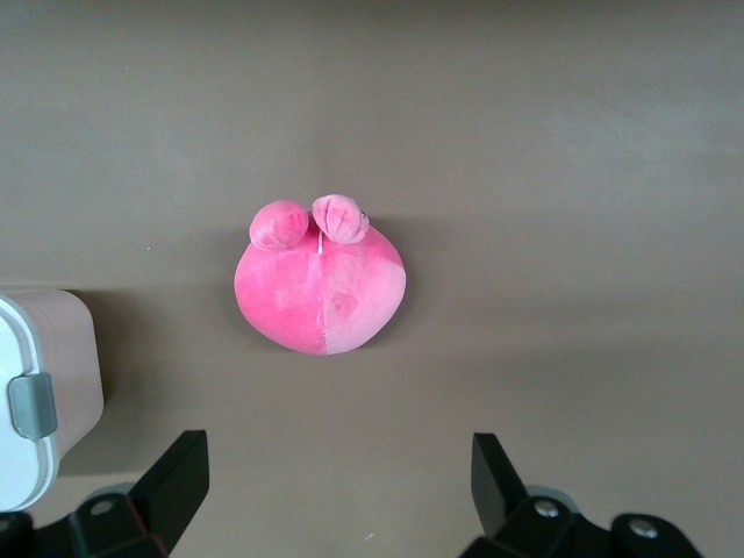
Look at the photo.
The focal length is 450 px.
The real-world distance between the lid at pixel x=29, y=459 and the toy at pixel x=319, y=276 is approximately 34 cm.
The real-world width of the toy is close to 18 cm.
